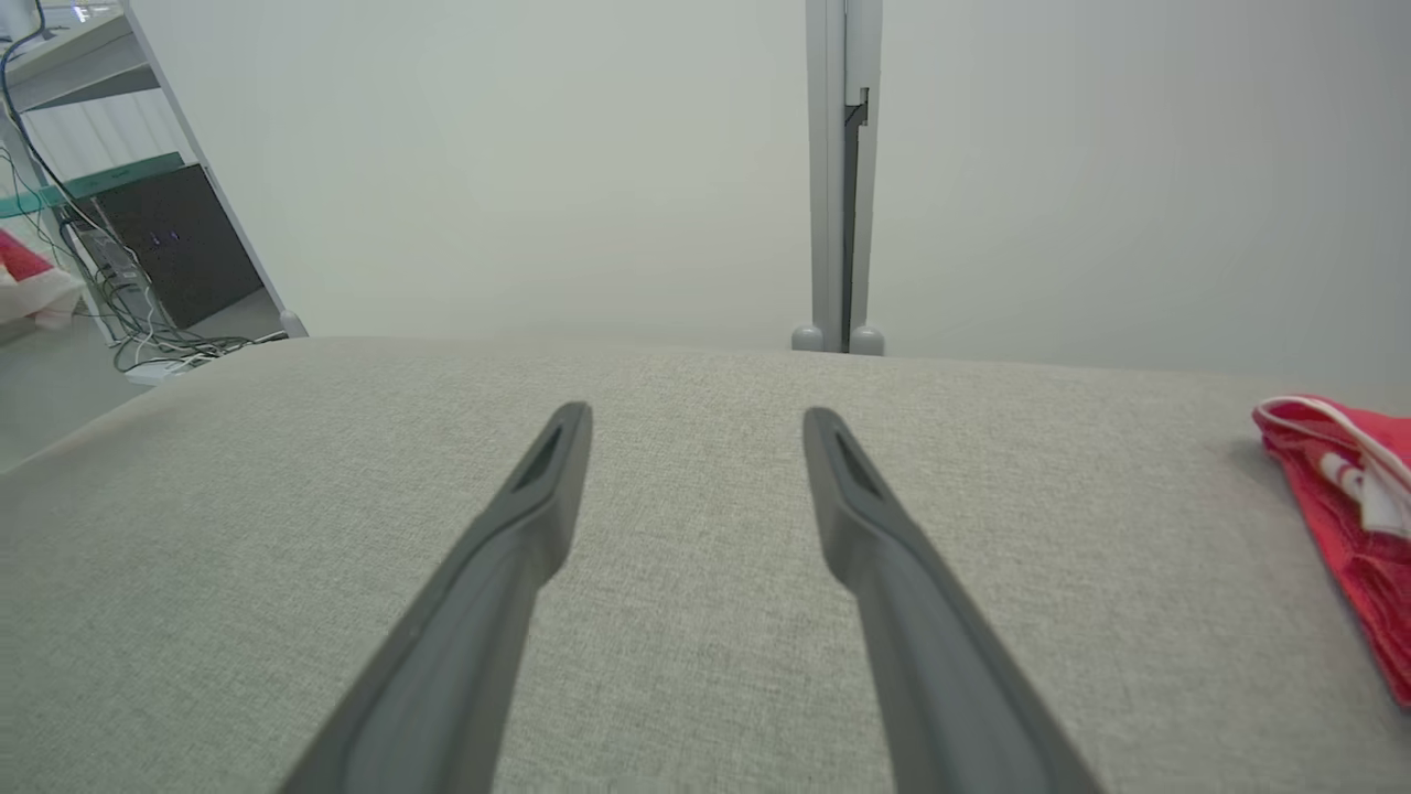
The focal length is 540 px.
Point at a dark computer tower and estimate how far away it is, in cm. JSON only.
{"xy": [163, 213], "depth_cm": 165.8}
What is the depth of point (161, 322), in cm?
170.7
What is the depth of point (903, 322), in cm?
62.0
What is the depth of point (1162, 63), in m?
0.421
